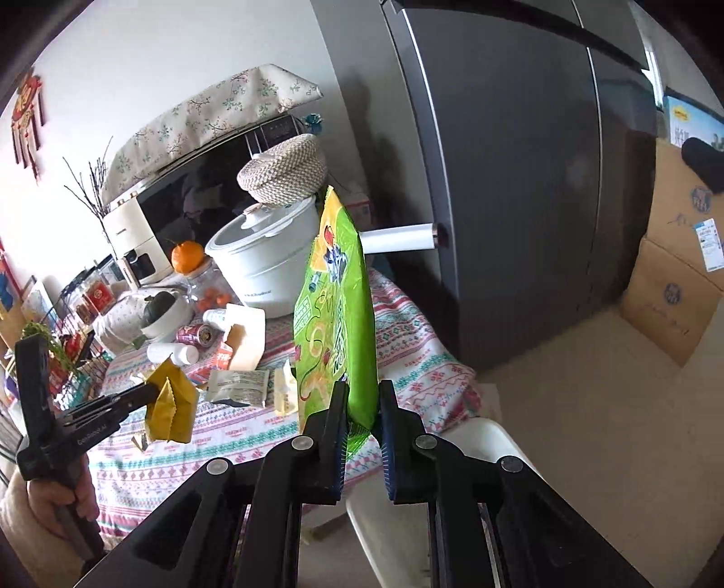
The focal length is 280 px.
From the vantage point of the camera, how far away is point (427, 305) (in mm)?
702

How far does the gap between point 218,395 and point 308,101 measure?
0.582 metres

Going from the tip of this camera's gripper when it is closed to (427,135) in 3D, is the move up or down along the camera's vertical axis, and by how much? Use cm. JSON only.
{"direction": "up", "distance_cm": 30.3}

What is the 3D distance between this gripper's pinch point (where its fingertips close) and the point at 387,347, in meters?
0.279

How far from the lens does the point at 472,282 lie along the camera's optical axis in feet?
1.544

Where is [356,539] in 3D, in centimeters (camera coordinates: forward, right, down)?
(44.2, -1.5, 45.8)

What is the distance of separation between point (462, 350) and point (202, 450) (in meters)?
0.537

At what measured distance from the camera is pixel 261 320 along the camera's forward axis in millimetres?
453

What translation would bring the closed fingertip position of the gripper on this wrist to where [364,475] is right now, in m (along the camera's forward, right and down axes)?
(0.149, -0.001, 0.140)

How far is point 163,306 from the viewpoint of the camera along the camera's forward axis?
575mm

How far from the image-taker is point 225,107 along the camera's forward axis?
1.391ft

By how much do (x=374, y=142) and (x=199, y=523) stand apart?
75.5 cm

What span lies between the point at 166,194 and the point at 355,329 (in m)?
0.703

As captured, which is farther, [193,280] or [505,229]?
[193,280]

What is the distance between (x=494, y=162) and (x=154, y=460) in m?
0.738

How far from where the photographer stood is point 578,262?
20.27 inches

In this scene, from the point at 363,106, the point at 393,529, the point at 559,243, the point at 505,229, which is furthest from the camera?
the point at 363,106

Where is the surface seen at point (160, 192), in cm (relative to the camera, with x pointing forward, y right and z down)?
(50.1, -50.0, -30.9)

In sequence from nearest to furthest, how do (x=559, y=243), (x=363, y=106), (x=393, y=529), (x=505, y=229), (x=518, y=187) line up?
(x=393, y=529)
(x=518, y=187)
(x=505, y=229)
(x=559, y=243)
(x=363, y=106)

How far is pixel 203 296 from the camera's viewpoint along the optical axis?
1.960ft

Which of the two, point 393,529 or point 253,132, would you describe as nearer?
point 393,529

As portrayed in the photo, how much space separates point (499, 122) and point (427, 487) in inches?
17.75

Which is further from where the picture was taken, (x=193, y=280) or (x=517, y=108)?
(x=193, y=280)

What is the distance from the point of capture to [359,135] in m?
0.724

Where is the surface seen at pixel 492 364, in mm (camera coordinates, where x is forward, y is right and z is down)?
(646, 326, 117)

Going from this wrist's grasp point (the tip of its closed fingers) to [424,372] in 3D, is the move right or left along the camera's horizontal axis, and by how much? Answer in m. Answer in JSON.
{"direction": "right", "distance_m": 0.075}

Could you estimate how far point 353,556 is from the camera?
1.358 feet
